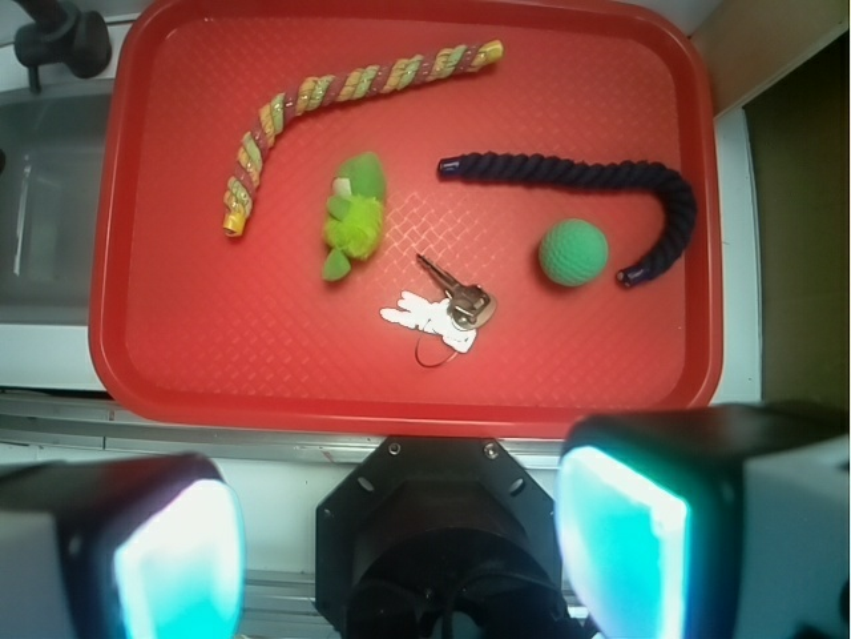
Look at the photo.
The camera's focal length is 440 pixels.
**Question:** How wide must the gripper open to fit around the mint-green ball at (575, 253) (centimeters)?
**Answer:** 3.9 centimeters

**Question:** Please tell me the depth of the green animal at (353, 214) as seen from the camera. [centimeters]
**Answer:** 24.7 centimeters

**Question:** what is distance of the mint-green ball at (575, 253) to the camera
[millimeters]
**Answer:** 251 millimeters

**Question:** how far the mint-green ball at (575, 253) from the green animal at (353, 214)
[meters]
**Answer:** 0.129 meters

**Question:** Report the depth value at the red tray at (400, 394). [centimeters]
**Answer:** 27.9 centimeters

